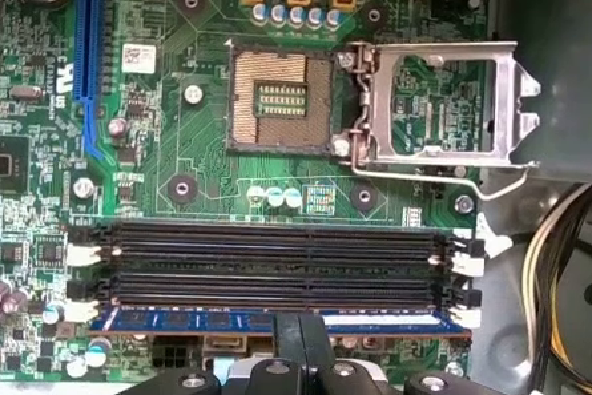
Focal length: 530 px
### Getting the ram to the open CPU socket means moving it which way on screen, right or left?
Right.

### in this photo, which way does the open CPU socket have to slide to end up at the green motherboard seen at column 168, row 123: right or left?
Left.

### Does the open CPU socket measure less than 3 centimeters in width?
No.

